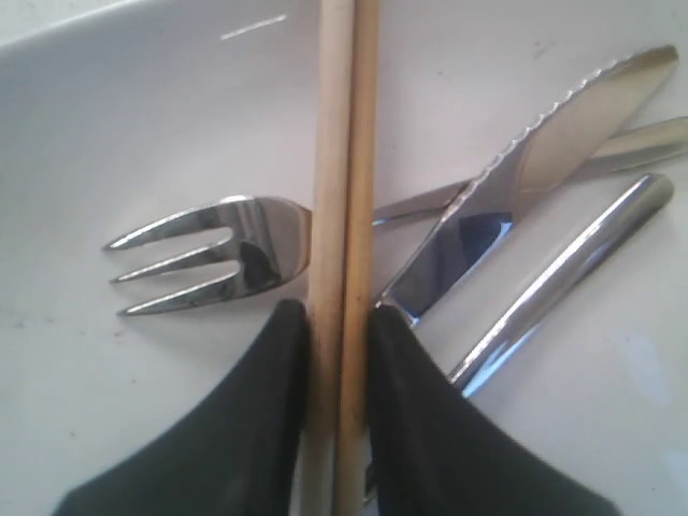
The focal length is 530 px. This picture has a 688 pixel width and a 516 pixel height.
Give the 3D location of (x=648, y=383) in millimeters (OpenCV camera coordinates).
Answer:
(83, 40, 145)

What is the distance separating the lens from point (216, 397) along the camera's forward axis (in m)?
0.09

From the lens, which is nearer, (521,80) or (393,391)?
(393,391)

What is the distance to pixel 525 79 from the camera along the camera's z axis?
0.495ft

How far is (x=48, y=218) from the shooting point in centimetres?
14.9

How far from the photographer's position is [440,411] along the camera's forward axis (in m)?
0.09

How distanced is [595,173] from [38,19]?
0.16 metres

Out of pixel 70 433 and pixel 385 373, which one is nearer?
pixel 385 373

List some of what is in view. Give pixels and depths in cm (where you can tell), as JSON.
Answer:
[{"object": "rounded steel handle", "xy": [569, 268], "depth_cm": 14.0}, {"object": "serrated mirror-bright knife", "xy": [517, 182]}]

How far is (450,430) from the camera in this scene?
82 mm

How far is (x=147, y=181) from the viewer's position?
0.15 meters

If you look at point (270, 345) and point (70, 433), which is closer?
point (270, 345)

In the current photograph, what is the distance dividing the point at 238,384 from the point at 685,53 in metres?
0.15

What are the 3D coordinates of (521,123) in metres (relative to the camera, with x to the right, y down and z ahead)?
(0.050, -0.031, 0.149)

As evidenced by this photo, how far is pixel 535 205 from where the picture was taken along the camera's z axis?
0.14m

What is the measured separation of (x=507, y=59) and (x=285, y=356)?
4.14 inches

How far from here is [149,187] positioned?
15.1 cm

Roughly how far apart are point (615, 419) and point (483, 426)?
0.265ft
